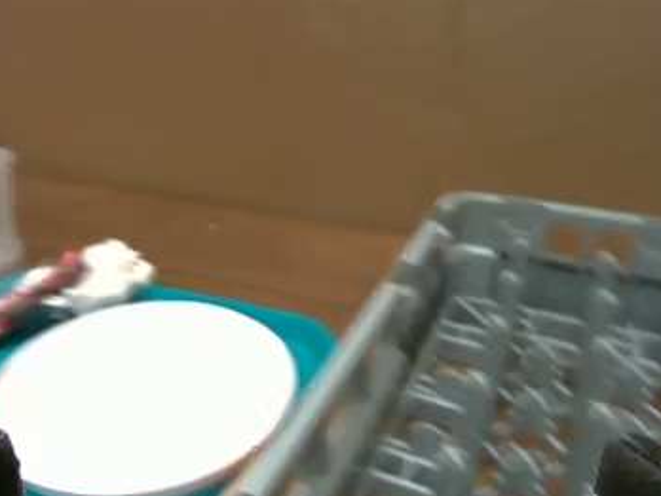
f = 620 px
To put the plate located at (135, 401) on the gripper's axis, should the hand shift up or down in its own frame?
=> down
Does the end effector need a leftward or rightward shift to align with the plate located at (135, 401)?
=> left
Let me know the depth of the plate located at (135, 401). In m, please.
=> 0.396 m
